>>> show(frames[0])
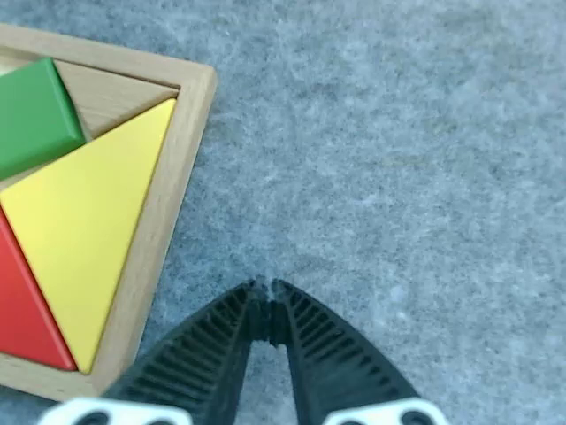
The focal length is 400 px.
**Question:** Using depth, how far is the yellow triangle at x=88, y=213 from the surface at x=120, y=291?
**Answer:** 3 centimeters

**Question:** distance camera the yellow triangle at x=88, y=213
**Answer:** 13 centimeters

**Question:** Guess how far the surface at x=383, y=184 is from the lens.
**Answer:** 14 centimeters

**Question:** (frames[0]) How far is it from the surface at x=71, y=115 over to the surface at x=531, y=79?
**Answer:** 17 centimeters

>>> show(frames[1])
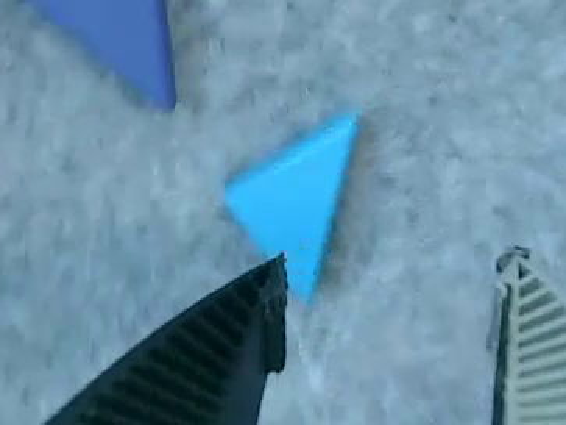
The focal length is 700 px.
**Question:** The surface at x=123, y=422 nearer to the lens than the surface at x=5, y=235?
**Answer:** Yes

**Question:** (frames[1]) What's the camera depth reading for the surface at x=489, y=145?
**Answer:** 15 centimeters

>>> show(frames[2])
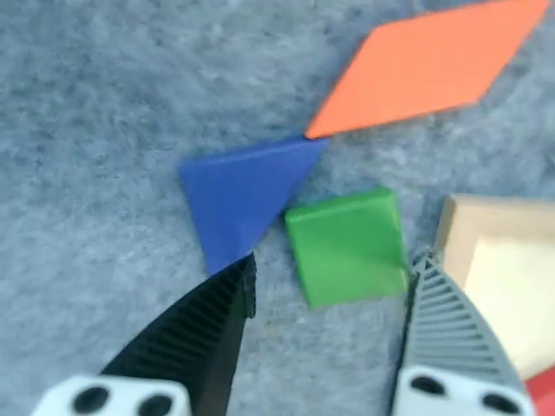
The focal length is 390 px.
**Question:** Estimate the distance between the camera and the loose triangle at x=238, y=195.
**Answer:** 12 centimeters

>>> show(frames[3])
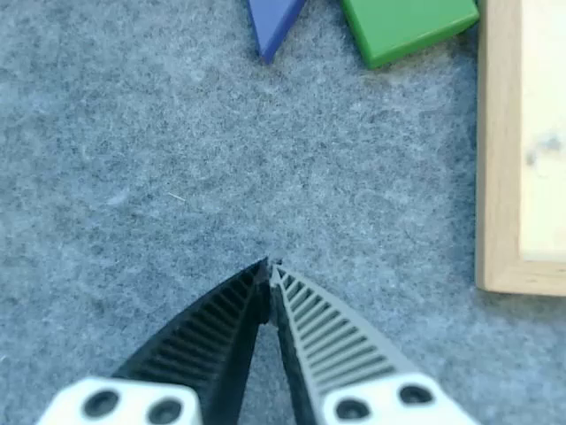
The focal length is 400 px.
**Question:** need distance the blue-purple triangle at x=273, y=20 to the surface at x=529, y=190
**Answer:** 9 centimeters

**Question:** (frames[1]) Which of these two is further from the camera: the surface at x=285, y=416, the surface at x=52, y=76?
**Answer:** The surface at x=285, y=416

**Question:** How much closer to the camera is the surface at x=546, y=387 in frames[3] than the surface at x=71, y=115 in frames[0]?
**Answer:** 2 centimeters

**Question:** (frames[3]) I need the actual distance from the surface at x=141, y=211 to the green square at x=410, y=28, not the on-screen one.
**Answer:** 11 centimeters

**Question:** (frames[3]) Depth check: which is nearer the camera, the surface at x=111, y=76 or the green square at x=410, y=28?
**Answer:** The green square at x=410, y=28

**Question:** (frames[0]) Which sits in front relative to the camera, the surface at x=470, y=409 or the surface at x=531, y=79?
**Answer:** The surface at x=470, y=409

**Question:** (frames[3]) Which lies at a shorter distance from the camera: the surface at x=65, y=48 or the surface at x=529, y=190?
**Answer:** The surface at x=529, y=190

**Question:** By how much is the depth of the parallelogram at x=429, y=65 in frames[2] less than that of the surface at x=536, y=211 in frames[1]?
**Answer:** 6 centimeters

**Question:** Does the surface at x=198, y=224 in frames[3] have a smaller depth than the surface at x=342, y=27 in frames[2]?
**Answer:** No

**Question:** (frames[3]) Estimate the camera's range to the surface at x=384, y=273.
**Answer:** 13 centimeters

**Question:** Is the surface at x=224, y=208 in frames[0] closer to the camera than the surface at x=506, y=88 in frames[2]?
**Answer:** No

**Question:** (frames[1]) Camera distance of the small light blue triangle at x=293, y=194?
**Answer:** 15 centimeters

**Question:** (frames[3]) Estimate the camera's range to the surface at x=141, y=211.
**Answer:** 14 centimeters

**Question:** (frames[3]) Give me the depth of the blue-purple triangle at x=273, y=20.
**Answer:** 13 centimeters

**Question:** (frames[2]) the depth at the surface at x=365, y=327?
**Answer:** 15 centimeters

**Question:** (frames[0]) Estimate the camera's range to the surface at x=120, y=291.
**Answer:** 13 centimeters

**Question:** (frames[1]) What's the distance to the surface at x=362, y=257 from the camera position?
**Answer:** 17 centimeters

